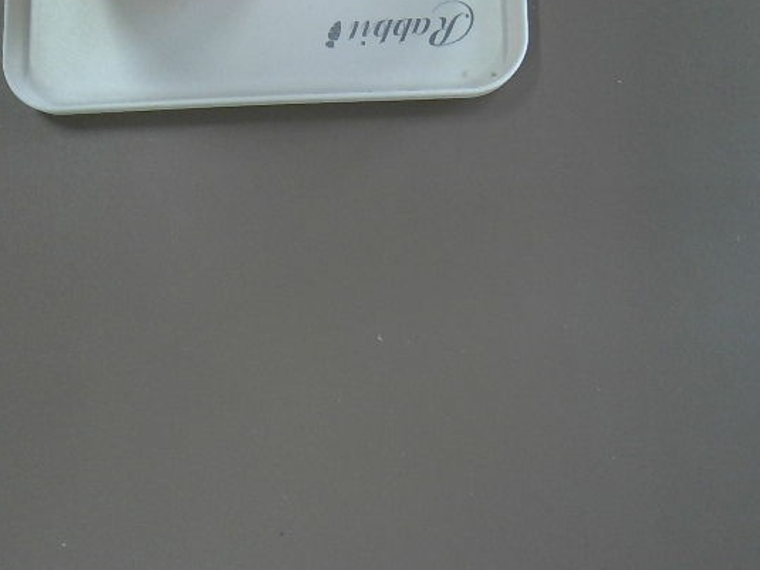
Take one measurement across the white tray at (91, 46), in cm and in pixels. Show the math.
Real size: about 30.8 cm
Edges: (4, 47), (524, 47)
Size in the image = 524 - 4 = 520 px
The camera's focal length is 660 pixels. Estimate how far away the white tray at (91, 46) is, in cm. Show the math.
Distance = focal length * real size / size in the image = 660 * 30.8 / 520 = 39.1 cm
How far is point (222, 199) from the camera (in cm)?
38.6
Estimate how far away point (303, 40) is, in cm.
38.9
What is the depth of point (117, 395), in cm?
37.9
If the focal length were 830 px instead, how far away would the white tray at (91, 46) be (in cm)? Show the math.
Distance = focal length * real size / size in the image = 830 * 30.8 / 520 = 49.2 cm
